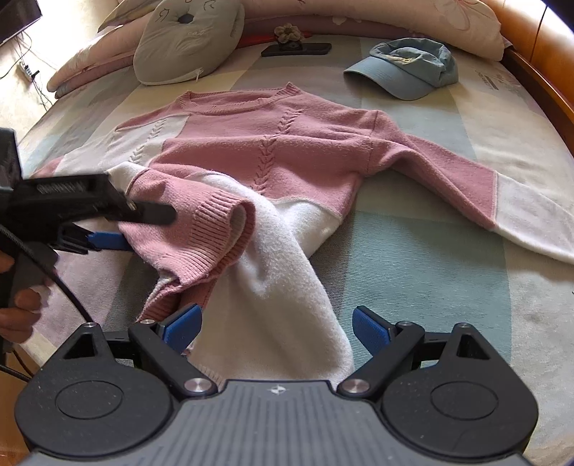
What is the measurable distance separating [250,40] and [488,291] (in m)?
0.764

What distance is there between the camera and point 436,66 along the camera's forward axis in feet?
1.111

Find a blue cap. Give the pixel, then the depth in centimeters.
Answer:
(405, 71), 35.6 centimeters

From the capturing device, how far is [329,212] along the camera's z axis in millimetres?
242

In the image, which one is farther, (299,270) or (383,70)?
(383,70)

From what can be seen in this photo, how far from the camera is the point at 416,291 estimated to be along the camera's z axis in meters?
0.209

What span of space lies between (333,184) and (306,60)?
384 millimetres

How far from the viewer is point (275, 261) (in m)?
0.203

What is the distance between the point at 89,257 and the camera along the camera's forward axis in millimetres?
289

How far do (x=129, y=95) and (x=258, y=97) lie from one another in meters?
0.420

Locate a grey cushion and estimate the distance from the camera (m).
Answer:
[186,39], 0.461 m

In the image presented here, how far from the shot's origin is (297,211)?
9.43 inches

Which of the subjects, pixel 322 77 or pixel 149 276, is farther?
pixel 322 77

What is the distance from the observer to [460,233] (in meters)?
0.227

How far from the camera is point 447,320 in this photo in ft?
0.625

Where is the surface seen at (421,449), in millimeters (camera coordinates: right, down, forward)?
(27, 39, 34)

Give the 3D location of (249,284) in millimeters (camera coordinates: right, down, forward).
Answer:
(-22, 31, 206)

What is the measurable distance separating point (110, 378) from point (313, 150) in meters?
0.274

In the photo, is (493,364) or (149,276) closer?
(493,364)
